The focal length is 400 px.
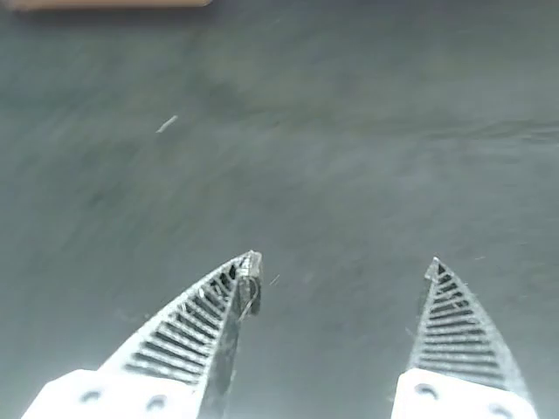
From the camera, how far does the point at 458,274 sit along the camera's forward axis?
245mm

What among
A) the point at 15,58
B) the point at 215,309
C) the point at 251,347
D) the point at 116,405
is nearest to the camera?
the point at 116,405

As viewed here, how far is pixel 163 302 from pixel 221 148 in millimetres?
108

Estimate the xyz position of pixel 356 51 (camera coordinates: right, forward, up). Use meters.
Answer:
(0.060, 0.298, 0.115)

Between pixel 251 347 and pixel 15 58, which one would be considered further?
pixel 15 58

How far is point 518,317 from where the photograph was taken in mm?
236

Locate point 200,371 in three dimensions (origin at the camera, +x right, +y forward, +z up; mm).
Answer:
(-16, 84, -35)

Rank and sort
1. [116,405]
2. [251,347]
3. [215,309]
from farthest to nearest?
[251,347], [215,309], [116,405]

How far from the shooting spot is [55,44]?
0.30 m

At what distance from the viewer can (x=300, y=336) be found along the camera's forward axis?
0.770ft

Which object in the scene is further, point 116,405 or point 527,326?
point 527,326

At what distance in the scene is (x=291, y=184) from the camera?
26.5cm

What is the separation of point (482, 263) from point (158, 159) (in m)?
0.22

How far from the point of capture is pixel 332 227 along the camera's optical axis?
256 mm

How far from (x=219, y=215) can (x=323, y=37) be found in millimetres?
159

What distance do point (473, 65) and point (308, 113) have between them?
12.8cm

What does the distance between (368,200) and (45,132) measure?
228 millimetres

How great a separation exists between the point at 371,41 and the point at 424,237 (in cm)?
15.4

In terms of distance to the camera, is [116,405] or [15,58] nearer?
[116,405]

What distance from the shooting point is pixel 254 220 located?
25.8 cm

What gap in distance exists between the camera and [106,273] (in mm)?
248

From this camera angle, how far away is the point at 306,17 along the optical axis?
0.31 meters

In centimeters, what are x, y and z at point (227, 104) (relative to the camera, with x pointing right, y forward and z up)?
(-3.6, 28.5, 7.2)
